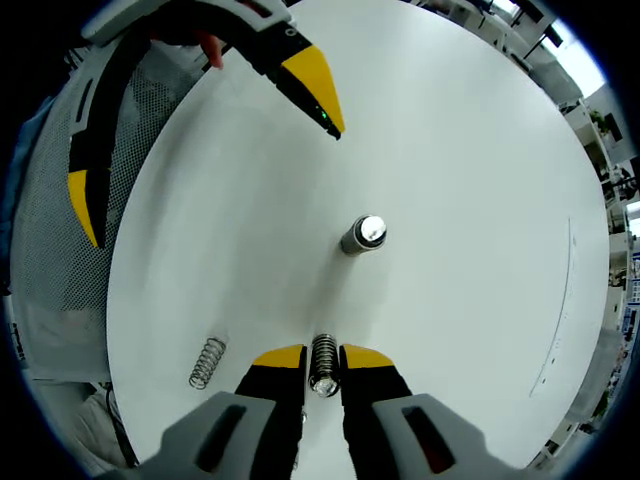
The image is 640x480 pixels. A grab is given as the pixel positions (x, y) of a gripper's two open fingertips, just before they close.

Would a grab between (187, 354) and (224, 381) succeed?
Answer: Yes

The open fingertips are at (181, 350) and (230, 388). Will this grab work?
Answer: Yes

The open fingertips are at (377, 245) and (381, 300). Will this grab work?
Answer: No

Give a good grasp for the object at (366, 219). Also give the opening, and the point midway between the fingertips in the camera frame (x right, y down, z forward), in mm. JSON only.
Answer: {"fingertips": [[340, 212], [376, 267]], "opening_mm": 38, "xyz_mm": [20, -5, 120]}

